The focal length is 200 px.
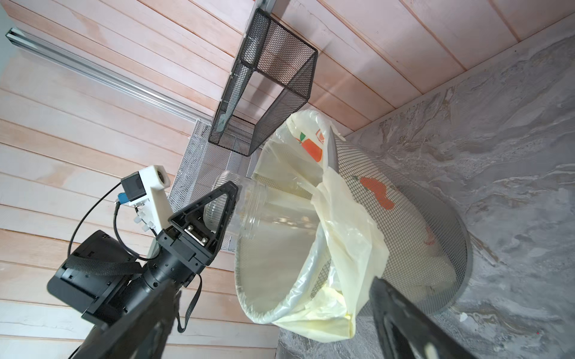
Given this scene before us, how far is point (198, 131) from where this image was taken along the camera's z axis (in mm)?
630

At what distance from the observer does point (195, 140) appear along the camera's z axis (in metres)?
0.618

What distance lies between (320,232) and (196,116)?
0.681 meters

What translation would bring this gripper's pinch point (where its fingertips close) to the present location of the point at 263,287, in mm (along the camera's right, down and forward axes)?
(-20, 106, 211)

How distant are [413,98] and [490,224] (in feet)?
1.008

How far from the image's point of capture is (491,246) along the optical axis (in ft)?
0.904

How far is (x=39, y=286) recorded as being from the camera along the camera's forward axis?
0.498 meters

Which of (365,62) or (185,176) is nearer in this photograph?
(365,62)

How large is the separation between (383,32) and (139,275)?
537 millimetres

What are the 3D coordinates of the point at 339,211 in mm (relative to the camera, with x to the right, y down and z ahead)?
(49, 25, 153)

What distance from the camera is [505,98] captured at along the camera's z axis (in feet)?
1.013

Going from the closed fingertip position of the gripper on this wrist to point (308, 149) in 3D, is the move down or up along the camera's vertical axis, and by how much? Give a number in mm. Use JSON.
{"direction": "up", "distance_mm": 94}

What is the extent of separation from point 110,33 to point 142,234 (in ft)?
1.687

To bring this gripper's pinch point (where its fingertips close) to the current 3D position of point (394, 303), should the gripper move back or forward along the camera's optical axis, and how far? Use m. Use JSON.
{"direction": "back", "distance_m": 0.017}

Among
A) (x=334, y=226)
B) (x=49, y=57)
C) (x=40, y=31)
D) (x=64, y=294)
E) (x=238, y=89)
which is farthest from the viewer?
(x=49, y=57)

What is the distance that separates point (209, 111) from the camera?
721 millimetres

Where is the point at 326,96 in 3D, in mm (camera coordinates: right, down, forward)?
(135, -203, 538)

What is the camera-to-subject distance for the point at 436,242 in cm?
28.8

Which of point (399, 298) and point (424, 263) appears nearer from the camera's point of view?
point (399, 298)

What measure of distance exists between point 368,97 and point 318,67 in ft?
0.494

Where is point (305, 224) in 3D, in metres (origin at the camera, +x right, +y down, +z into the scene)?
(0.060, 0.088, 0.401)

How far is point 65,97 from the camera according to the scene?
23.47 inches

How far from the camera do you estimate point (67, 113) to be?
1.937ft

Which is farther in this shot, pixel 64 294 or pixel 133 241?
pixel 133 241

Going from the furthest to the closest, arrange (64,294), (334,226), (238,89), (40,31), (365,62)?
(40,31) > (365,62) > (238,89) > (64,294) > (334,226)

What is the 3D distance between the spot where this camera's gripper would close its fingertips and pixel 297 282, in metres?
0.088

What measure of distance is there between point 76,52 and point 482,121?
994 mm
